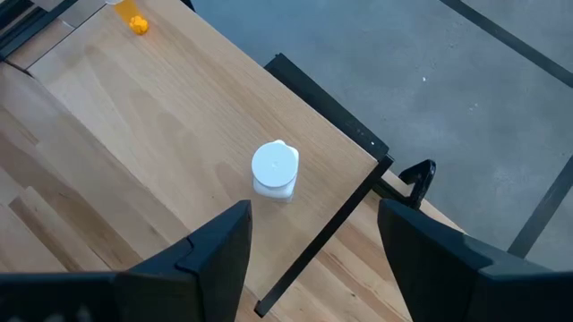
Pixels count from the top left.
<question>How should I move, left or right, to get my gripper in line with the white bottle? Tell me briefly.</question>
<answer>Left, that's it.</answer>
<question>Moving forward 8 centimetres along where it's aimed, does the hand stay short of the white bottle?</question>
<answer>yep</answer>
